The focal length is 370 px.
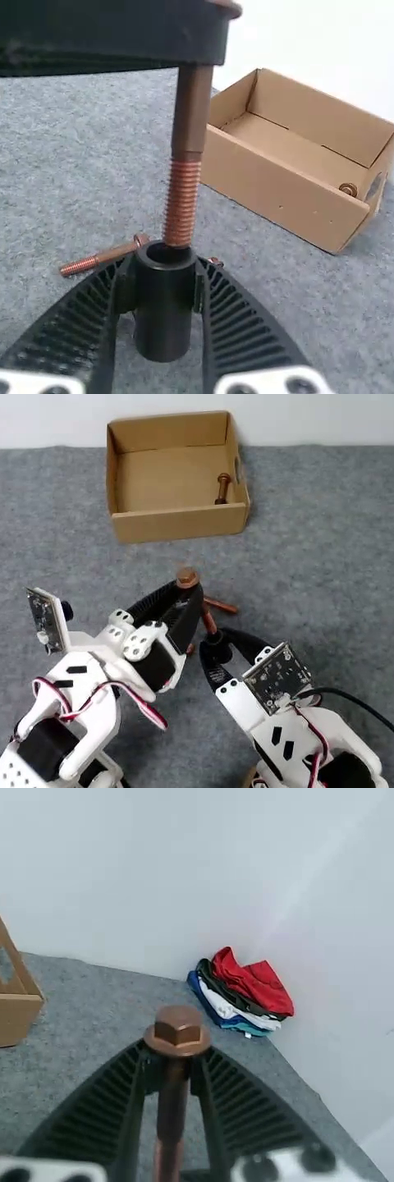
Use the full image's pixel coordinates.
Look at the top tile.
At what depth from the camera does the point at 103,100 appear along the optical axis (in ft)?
1.564

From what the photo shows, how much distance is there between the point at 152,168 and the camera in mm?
403

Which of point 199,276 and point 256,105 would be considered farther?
point 256,105

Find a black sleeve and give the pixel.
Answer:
[161, 311]

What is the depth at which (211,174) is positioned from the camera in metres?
0.385

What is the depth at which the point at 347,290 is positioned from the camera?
1.123 feet

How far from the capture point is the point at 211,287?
0.107 meters

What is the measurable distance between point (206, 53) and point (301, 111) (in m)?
0.435

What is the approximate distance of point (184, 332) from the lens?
0.118 m

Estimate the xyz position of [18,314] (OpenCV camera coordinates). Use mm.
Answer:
(-127, 84, 261)

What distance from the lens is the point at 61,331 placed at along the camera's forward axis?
86mm

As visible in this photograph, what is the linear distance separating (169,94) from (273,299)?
32.8 centimetres

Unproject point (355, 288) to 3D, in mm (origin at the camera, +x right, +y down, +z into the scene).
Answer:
(146, 84, 346)

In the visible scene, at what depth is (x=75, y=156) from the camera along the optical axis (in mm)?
390

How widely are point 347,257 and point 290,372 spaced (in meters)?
0.326

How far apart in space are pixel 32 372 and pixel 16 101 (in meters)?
0.433

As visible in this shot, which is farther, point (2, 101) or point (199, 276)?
point (2, 101)

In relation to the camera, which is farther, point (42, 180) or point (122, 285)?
point (42, 180)
